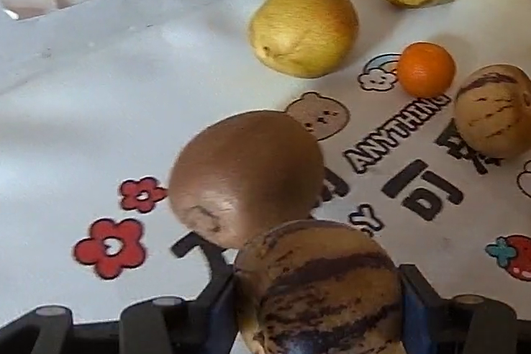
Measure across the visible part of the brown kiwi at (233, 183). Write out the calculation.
Physical size ≈ 6.5 cm
Opposite edges: (172, 211), (319, 145)
Size in pixels = sqrt((319 - 172)^2 + (211 - 145)^2) = 161 px
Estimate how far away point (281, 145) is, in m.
0.204
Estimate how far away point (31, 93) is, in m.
0.269
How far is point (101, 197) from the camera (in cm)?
22.8
